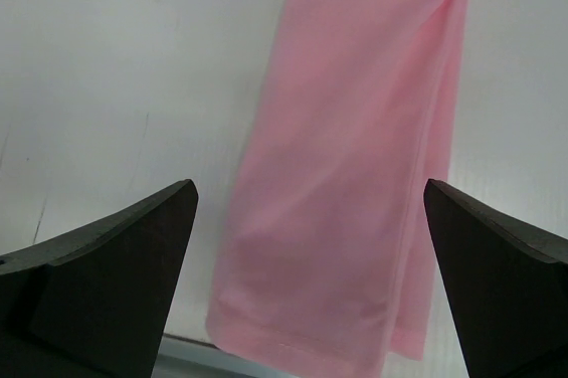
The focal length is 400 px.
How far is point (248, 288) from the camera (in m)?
0.23
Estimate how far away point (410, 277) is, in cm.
23.4
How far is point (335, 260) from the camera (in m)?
0.23
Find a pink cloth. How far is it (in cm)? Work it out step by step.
Position in the image: (325, 269)
Edge pixels: (260, 103), (449, 144)
Apparent span = √((449 − 260)² + (144 − 103)²) = 193 px
Physical span ≈ 12.3 cm
Distance = focal length × physical span ÷ apparent span = 400 × 12.3 ÷ 193 = 25.5 cm
